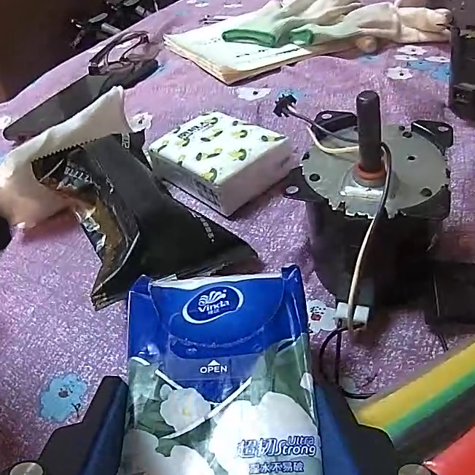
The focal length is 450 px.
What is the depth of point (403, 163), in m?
0.15
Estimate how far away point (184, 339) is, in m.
0.12
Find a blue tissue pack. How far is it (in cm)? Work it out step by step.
Position in the image: (220, 410)
Edge pixels: (128, 401), (313, 387)
Size in pixels = sqrt((313 - 128)**2 + (401 - 387)**2) = 186 px
Actual size ~ 4.8 cm
Depth = focal length * actual size / size in pixels = 450 * 4.8 / 186 = 11.6 cm
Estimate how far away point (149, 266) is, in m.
0.19
